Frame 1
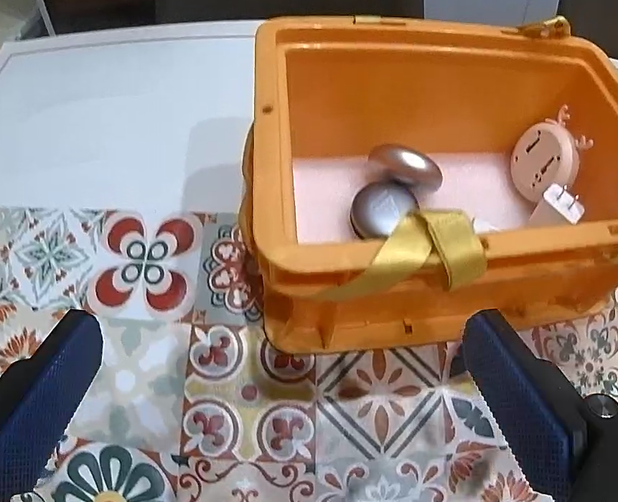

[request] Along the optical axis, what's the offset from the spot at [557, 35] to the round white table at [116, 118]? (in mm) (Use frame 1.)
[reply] Around 132 mm deeper.
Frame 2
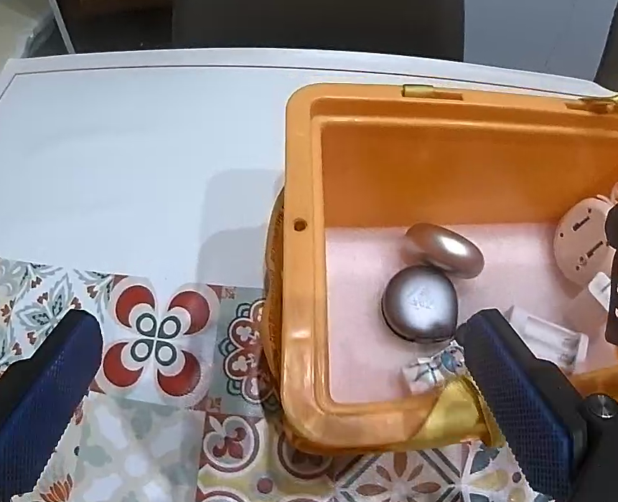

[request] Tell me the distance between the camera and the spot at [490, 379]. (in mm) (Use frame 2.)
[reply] 101 mm.
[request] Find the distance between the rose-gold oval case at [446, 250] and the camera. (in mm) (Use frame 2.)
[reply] Estimated at 300 mm.
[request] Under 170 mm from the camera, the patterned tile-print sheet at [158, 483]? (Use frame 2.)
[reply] Nope.
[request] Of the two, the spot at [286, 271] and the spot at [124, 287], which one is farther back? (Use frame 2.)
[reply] The spot at [124, 287], it's more distant.
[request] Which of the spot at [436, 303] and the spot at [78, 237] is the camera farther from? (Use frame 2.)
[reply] It would be the spot at [78, 237].
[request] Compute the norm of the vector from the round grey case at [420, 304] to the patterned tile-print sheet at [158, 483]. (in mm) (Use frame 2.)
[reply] I get 224 mm.
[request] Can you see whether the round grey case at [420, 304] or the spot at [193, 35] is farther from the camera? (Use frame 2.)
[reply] Looks like the spot at [193, 35].
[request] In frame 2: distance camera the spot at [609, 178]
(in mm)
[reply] Looks like 301 mm.
